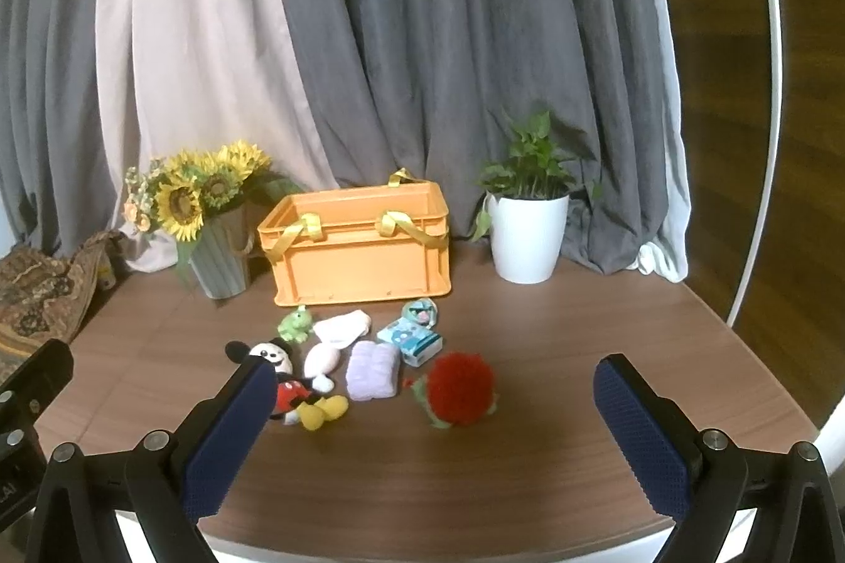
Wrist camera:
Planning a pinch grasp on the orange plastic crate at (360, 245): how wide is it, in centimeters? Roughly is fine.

28cm

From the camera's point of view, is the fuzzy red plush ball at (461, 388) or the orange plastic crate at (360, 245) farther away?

The orange plastic crate

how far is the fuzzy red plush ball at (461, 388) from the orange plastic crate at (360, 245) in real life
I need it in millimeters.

278mm

